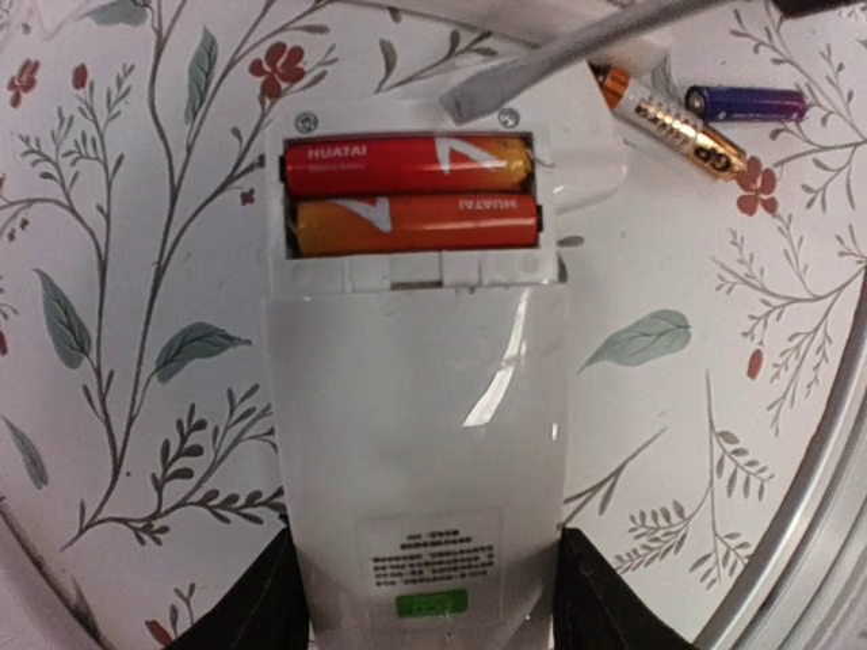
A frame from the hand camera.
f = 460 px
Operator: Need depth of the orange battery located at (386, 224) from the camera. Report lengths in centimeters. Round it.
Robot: 8 centimeters
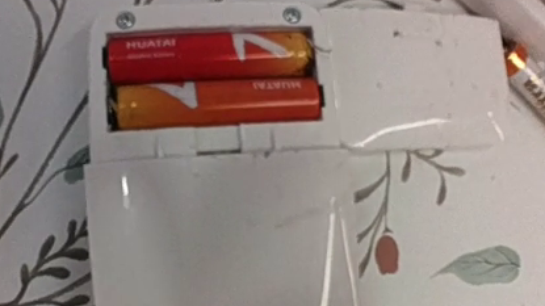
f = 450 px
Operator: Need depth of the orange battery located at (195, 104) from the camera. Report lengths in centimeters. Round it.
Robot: 9 centimeters
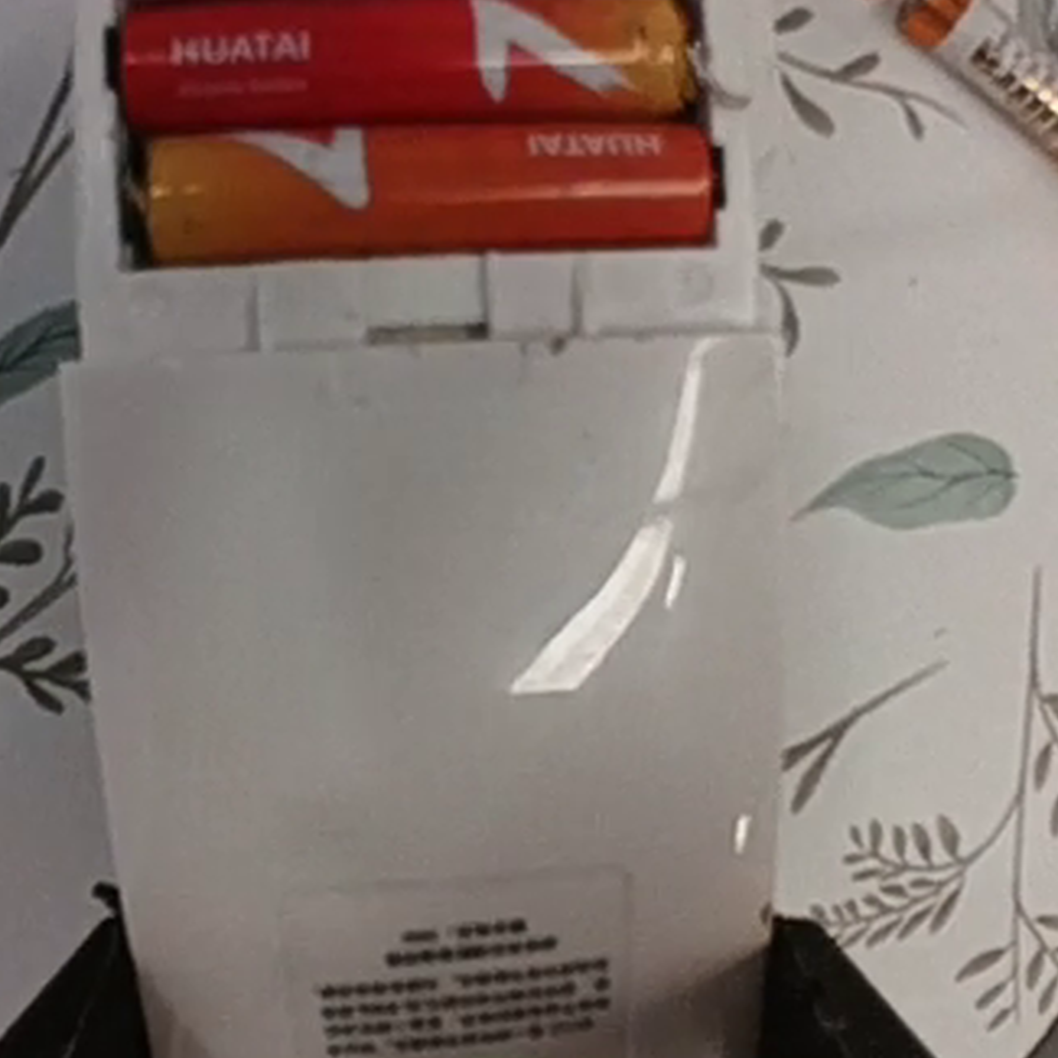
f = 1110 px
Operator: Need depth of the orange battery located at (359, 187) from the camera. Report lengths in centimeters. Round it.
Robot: 8 centimeters
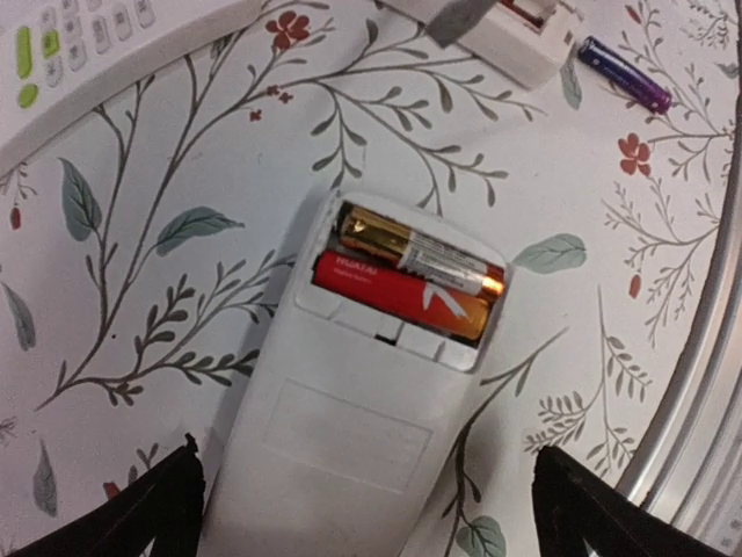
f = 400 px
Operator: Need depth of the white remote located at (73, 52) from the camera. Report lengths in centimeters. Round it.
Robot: 9 centimeters
